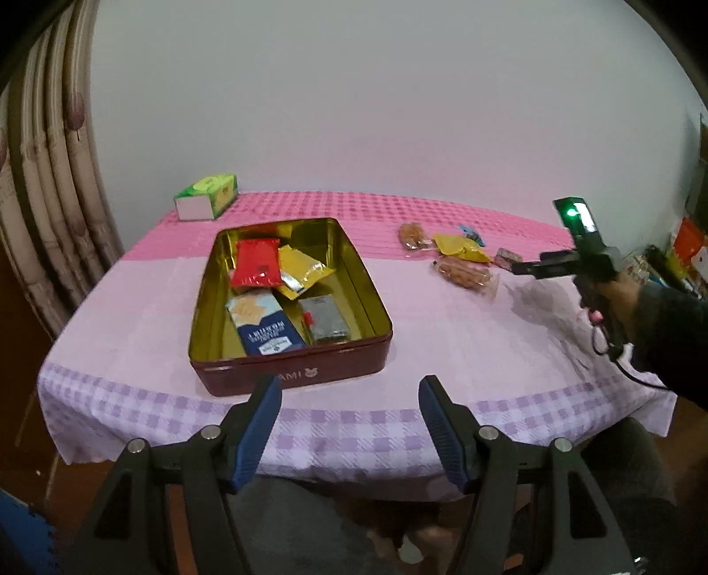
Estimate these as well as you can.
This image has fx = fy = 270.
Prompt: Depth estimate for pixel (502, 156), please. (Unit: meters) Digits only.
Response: 0.535

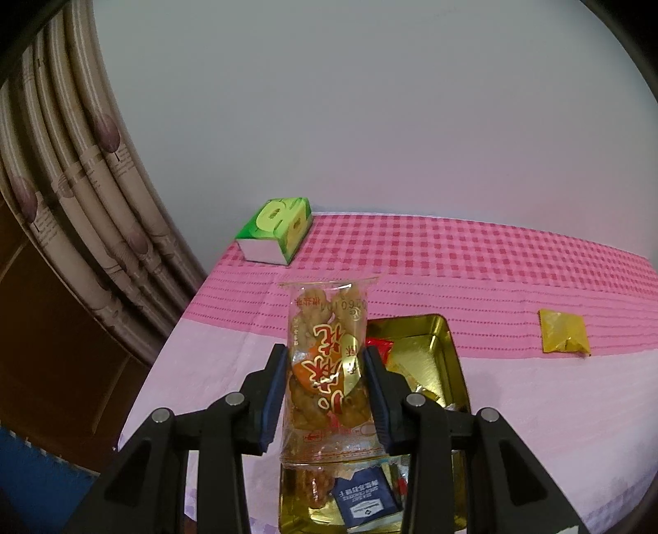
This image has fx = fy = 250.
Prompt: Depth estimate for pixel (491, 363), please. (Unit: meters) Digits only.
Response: 0.251

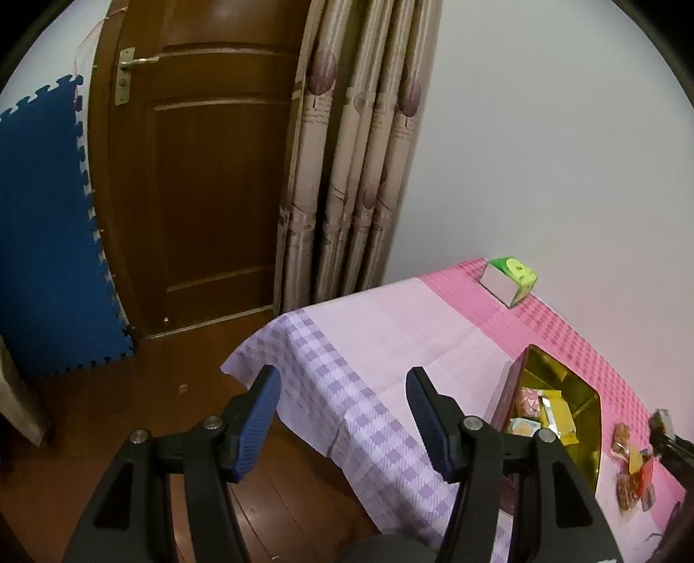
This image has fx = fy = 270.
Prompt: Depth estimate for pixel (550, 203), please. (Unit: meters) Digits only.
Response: 0.465

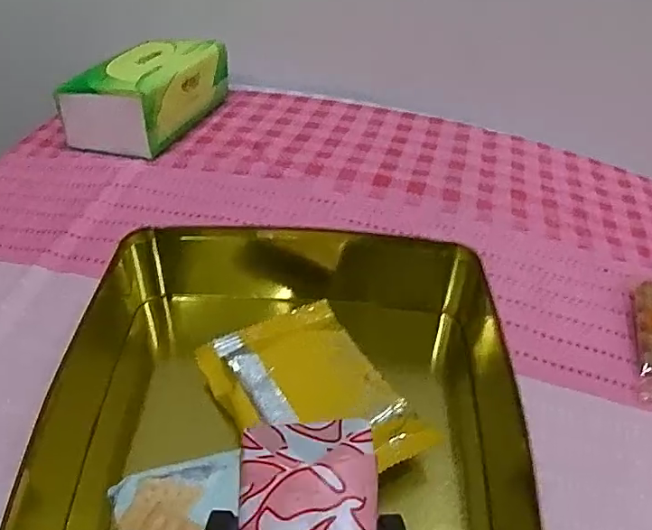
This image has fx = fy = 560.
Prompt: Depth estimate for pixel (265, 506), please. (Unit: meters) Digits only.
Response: 0.110

